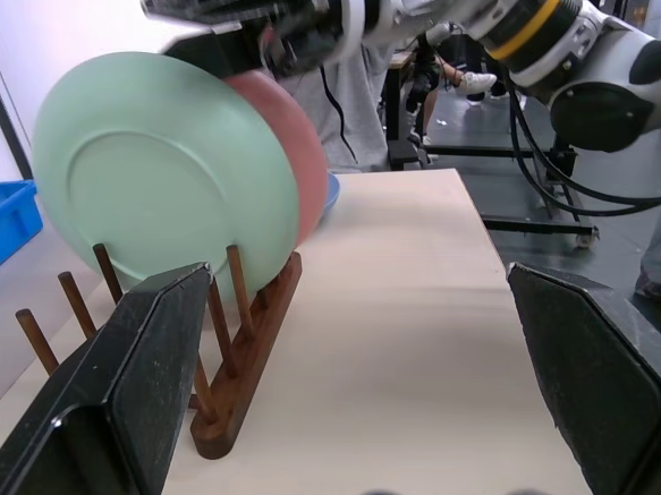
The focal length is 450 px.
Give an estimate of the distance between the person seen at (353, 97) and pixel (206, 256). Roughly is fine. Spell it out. Eighty-eight centimetres.
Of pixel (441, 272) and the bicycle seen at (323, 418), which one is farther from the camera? Not visible.
